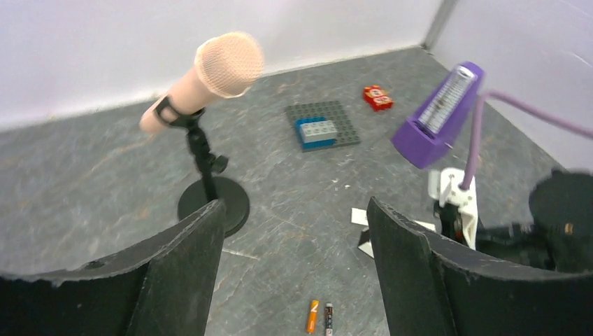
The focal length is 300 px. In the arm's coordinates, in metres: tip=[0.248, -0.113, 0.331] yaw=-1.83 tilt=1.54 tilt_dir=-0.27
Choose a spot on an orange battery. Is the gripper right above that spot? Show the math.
Orange battery: pixel (312, 321)
Spot straight below the gripper: (269, 332)
Offset right in the image ≈ 0.058 m
Offset up in the image ≈ 0.012 m
Image right, in the arm's axes = (cos(yaw), sin(yaw)) = (cos(-1.83), sin(-1.83)) = (-0.256, -0.967)
Image up, in the arm's axes = (-sin(yaw), cos(yaw)) = (0.967, -0.256)
Move = offset right × image right + offset up × image up = 0.058 × (-0.256, -0.967) + 0.012 × (0.967, -0.256) = (-0.003, -0.059) m
New position = tip + move = (0.248, -0.113) + (-0.003, -0.059) = (0.245, -0.172) m
Length of the move = √((-0.003)² + (-0.059)²) = 0.059 m
Lined up (within 0.02 m)? 0.059 ≥ 0.02, so no
